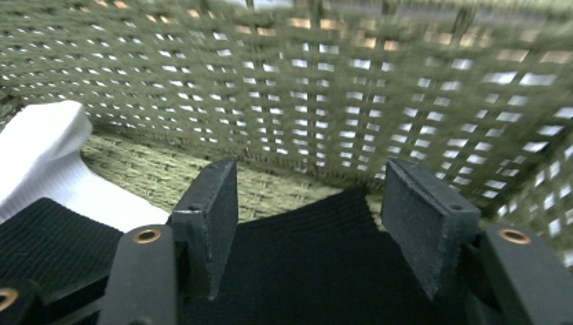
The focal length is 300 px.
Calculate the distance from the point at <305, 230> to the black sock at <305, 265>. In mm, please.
20 mm
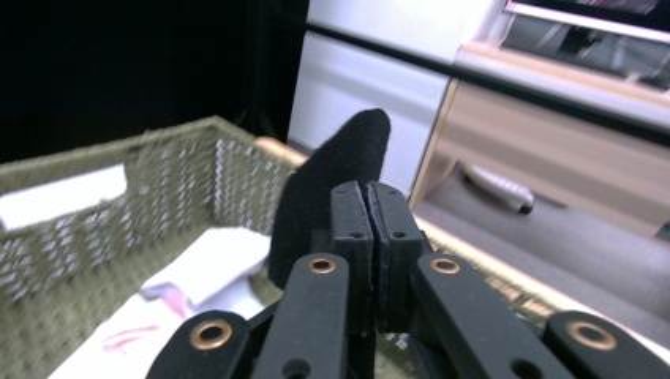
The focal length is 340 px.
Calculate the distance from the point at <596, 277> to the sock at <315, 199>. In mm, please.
1812 mm
